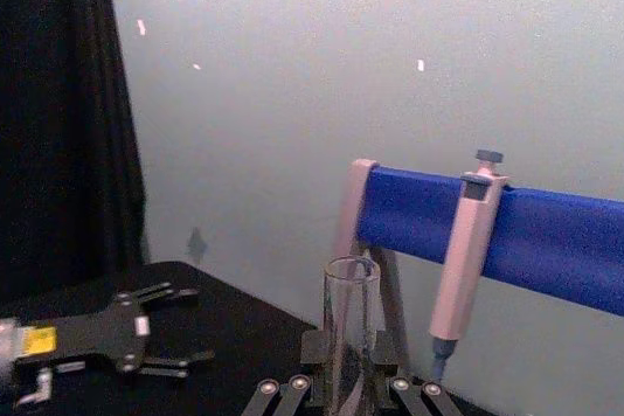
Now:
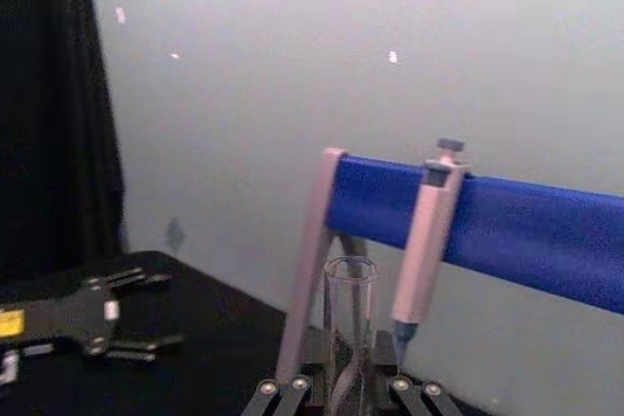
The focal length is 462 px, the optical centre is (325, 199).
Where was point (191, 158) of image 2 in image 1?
[212, 167]
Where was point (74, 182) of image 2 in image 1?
[96, 192]
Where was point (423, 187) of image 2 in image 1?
[462, 200]
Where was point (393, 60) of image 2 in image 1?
[421, 68]
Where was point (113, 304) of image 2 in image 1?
[144, 320]
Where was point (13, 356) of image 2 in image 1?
[47, 374]
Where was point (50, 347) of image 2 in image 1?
[83, 364]
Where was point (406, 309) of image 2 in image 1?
[444, 325]
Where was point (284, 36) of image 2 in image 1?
[307, 45]
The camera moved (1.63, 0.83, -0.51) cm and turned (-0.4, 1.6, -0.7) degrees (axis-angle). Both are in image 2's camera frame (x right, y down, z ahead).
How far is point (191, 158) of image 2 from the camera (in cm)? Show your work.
Match in image 1: (212, 167)
Lens distortion: small
Without the rotation = (212, 167) rotated by (0.4, -1.6, 0.7) degrees = (199, 162)
Parallax in x = 199 - 191 = 8 px, too small to triangulate
Depth ≈ 78.6 cm
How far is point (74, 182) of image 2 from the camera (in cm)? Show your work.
Match in image 1: (96, 192)
Lens distortion: small
Without the rotation = (96, 192) rotated by (0.4, -1.6, 0.7) degrees = (80, 186)
Parallax in x = 80 - 74 = 6 px, too small to triangulate
Depth ≈ 93.5 cm
